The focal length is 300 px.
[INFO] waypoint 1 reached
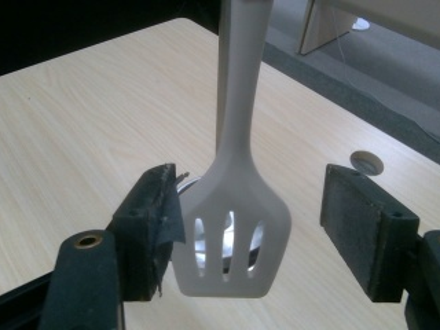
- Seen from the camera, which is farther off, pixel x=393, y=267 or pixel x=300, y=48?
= pixel x=300, y=48
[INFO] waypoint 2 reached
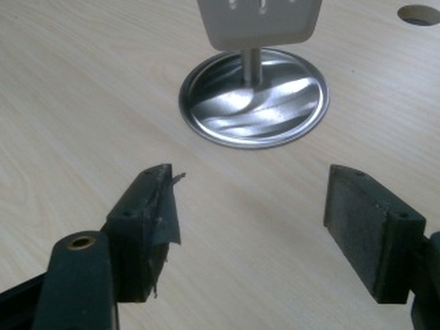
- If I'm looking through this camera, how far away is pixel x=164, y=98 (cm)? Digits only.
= 30.7
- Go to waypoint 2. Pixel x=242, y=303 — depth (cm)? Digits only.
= 18.9
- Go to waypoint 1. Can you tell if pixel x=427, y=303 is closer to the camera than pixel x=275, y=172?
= yes
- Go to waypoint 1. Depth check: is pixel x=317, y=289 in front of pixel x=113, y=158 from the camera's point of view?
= yes
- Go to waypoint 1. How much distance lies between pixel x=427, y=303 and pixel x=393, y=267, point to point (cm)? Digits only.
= 1.0
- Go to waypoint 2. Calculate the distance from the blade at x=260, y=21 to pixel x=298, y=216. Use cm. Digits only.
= 14.7
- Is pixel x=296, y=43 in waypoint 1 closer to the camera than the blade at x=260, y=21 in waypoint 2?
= no
